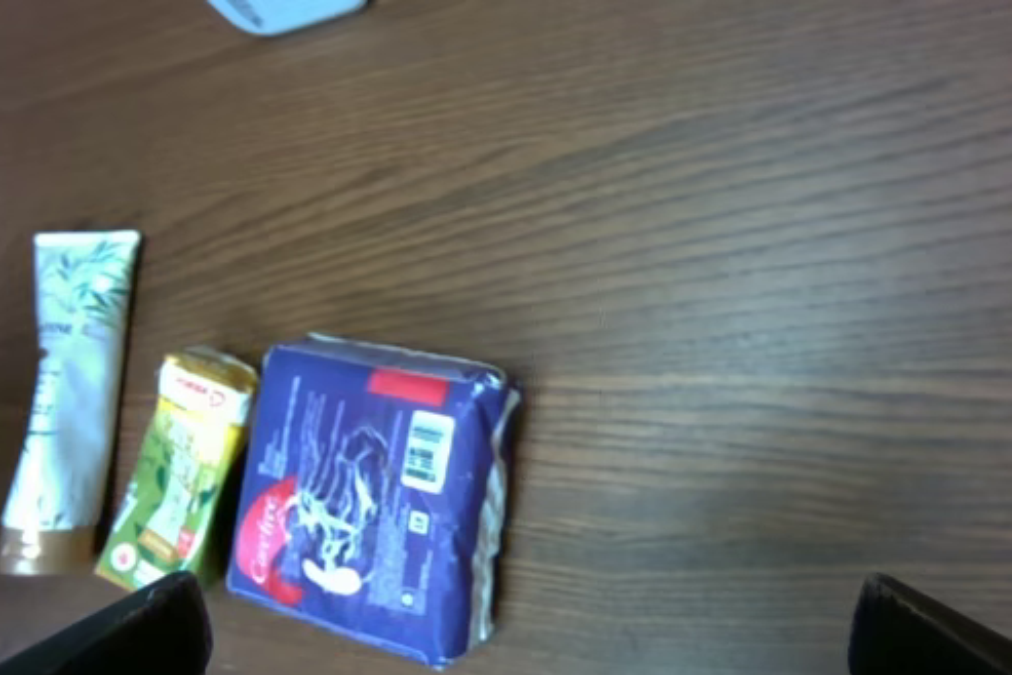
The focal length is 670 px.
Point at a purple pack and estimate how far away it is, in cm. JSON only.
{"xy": [378, 503], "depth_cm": 29.0}
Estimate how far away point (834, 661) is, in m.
0.278
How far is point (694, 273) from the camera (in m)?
0.306
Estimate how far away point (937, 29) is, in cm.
27.7
